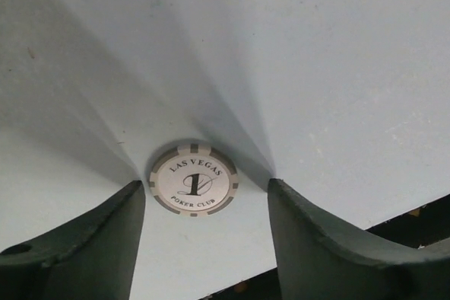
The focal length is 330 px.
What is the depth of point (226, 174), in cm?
14.8
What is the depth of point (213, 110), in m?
0.130
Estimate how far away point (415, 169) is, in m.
0.148
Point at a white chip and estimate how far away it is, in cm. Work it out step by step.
Pixel: (193, 175)
Edges: (150, 180), (237, 180)
Size in the image = 237 - 150 = 87 px
Actual size ≈ 4.0 cm
Distance from the camera = focal length * actual size / size in the image = 330 * 4.0 / 87 = 15.2 cm
